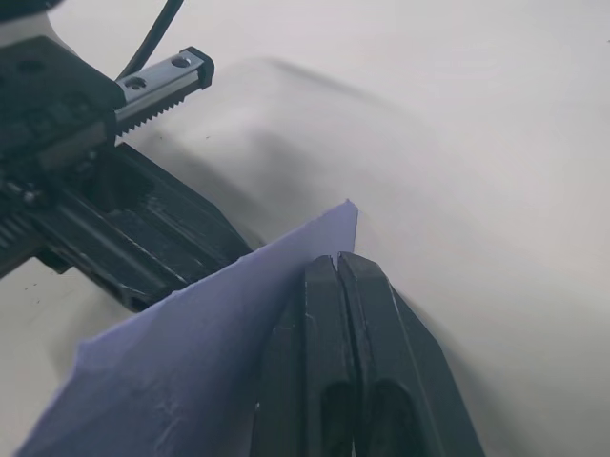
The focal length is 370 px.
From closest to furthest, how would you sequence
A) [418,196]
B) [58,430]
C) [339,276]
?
[58,430], [339,276], [418,196]

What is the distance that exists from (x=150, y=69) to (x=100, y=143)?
37mm

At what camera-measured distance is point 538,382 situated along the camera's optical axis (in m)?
0.085

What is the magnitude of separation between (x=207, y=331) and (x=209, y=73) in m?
0.103

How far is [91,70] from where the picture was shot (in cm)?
10.3

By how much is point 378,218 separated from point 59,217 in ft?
0.291

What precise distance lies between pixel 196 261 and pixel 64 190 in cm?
3.9

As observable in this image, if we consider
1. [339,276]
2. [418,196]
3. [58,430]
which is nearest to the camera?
[58,430]

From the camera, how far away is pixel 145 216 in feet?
0.314

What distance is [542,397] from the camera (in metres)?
0.083

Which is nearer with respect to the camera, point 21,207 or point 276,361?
point 276,361

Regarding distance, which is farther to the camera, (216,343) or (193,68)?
(193,68)

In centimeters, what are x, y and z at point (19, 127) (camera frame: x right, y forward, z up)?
(-6.6, 8.5, 2.3)

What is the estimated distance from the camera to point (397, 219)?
0.118 metres

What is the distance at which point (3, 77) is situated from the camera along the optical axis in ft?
0.298

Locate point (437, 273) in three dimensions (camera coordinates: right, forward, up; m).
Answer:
(0.037, 0.104, -0.013)

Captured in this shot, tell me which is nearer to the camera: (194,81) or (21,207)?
(21,207)

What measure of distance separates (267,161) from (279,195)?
0.064 ft

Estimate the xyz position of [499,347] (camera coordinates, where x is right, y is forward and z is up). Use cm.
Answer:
(4.8, 9.0, -3.0)

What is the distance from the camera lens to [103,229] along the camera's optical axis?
0.294 feet

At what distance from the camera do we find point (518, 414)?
0.082 m

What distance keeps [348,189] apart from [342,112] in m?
0.042

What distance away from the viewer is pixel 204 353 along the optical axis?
0.209 feet
